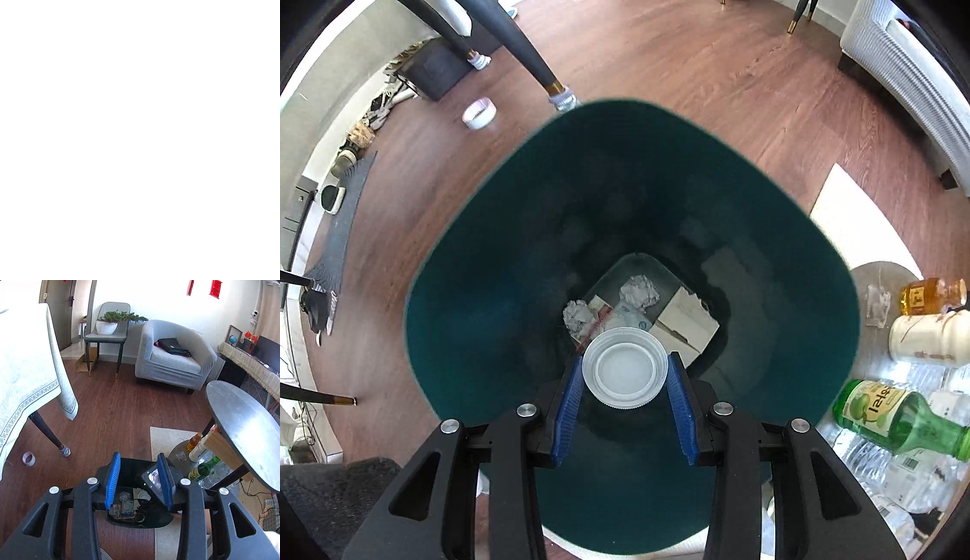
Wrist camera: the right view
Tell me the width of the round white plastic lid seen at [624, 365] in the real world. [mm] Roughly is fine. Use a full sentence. The width across the round white plastic lid seen at [624, 365] works out to 41 mm.
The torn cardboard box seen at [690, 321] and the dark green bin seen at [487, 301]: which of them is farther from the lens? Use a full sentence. Depth comparison of the torn cardboard box seen at [690, 321] and the dark green bin seen at [487, 301]: the farther is the torn cardboard box.
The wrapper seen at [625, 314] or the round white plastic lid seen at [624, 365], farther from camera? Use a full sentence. Of the wrapper seen at [625, 314] and the round white plastic lid seen at [624, 365], the camera is farther from the wrapper.
